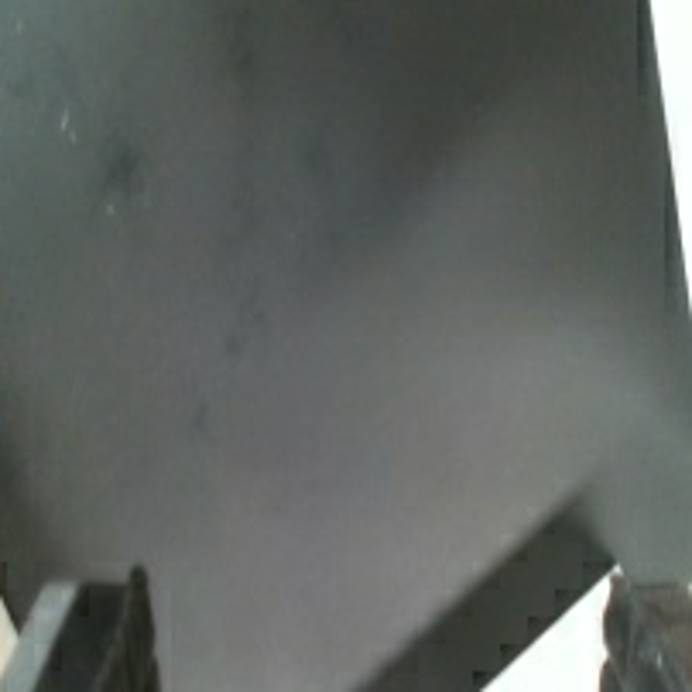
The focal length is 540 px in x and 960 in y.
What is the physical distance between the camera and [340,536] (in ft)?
0.501

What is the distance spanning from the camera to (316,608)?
0.509ft

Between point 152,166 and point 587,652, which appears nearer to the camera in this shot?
point 152,166

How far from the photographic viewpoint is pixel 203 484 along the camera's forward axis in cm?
14.8

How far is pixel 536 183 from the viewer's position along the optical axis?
0.143 m

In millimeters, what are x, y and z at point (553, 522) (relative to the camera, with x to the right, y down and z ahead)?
(60, 29, 157)

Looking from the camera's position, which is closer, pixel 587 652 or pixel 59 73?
pixel 59 73

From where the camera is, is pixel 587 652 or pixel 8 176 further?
pixel 587 652

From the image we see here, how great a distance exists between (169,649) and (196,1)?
99 millimetres

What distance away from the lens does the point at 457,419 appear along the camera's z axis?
0.151 m

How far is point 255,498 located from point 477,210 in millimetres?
75

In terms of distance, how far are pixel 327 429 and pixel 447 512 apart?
1.45 inches

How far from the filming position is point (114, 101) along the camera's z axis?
0.133 metres

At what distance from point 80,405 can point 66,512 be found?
0.018m

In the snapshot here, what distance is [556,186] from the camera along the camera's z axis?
5.65 inches

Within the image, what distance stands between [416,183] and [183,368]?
0.221 feet

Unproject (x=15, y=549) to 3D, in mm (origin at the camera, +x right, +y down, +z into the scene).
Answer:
(-90, 31, 147)

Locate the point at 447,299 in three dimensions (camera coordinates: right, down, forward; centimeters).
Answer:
(2.7, -0.7, 14.6)

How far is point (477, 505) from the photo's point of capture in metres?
0.154

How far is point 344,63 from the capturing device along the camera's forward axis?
0.136 m

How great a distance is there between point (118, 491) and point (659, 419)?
151 millimetres
